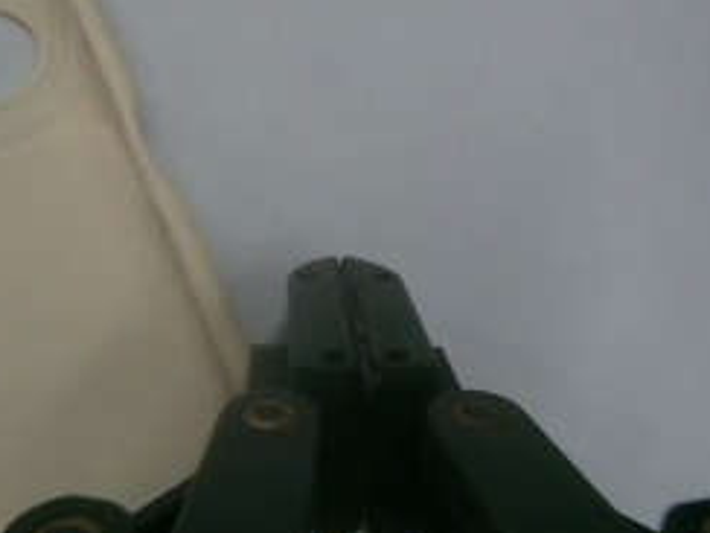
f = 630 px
- Judging from the image, how far is pixel x=644, y=385 from pixel x=94, y=484? Answer in centimeters. Tell me briefly.
- Best guess: 13.9 cm.
- Which one is closer to the lens, pixel x=161, y=371 or pixel x=461, y=50, in this image? Tell me briefly.
- Pixel x=161, y=371, I think.
- What's the z-distance of pixel x=36, y=144 from the camera? Answer in centimeters. Answer in a sentence.
- It's roughly 8.9 cm from the lens.
- which is nearer, pixel x=644, y=385 or pixel x=202, y=339
Tell me briefly.
- Pixel x=202, y=339.
- Range to pixel x=443, y=208? Answer in centimeters. Tell me briefly.
- Maybe 15.3 cm.
- how far pixel x=443, y=208 from pixel x=461, y=50
Answer in centimeters. Answer in a sentence.
- I'd say 4.1 cm.
- How much distance lies between pixel x=36, y=144 and pixel x=161, y=371, point to point? Answer in centimeters. Tell me briefly.
- Best guess: 3.9 cm.
- How far is pixel x=94, y=484 from me, looking through this camera? Answer in centimeters. Answer in a sentence.
- The depth is 8.4 cm.
